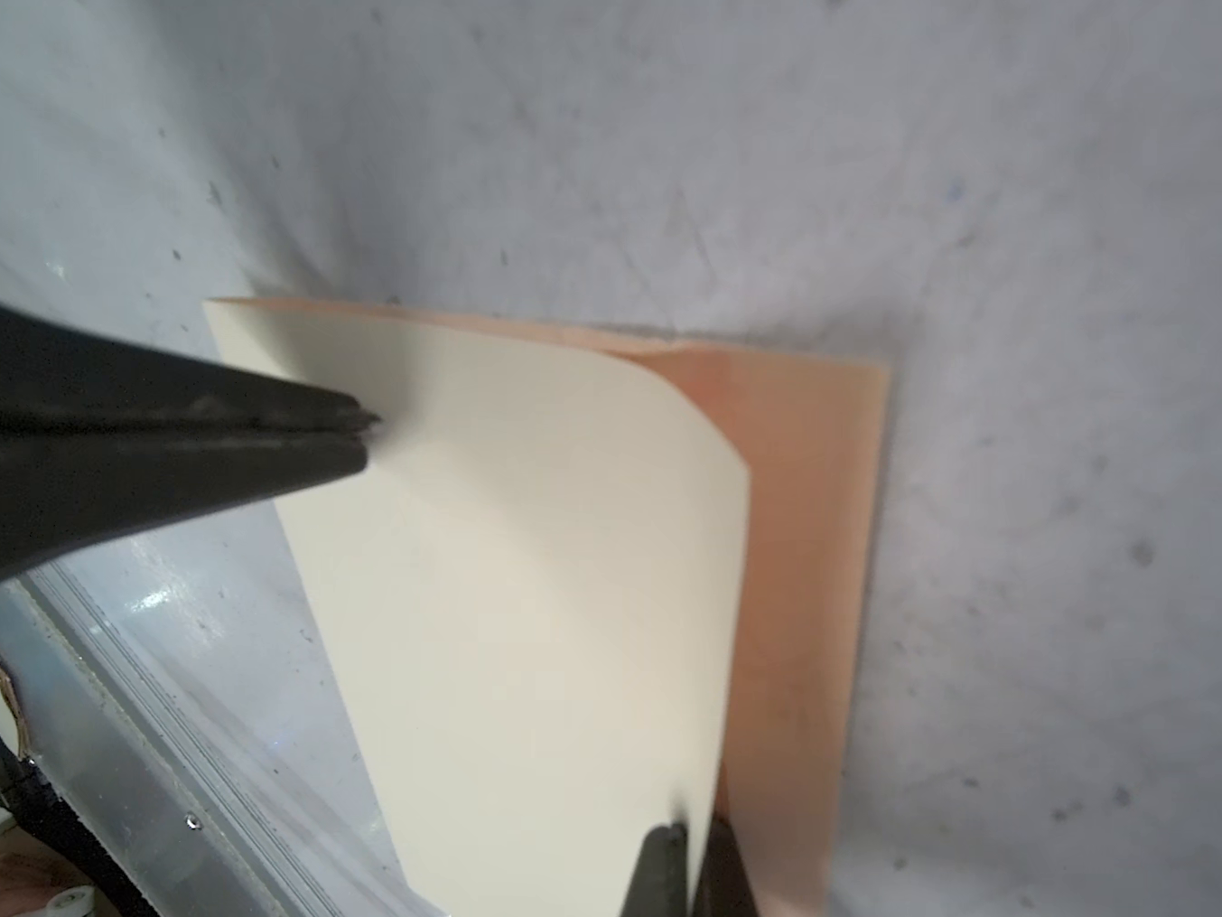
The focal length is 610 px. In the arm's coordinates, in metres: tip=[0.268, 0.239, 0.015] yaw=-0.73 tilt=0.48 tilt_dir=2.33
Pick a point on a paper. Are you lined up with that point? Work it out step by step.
Paper: pixel (525, 562)
Where the gripper would land: (700, 851)
Offset right in the picture ≈ -0.027 m
Offset up in the picture ≈ 0.043 m
Picture right, in the arm's axes = (cos(yaw), sin(yaw)) = (cos(-0.73), sin(-0.73)) = (0.745, -0.667)
Picture up, in the arm's axes = (-sin(yaw), cos(yaw)) = (0.667, 0.745)
Move = offset right * picture right + offset up * picture up = -0.027 * (0.745, -0.667) + 0.043 * (0.667, 0.745) = (0.009, 0.050) m
Goal = tip + move = (0.268, 0.239) + (0.009, 0.050) = (0.277, 0.289) m
Distance to move = sqrt(0.009^2 + 0.050^2) = 0.051 m
Lined up (within 0.02 m)? 0.051 >= 0.02, so no
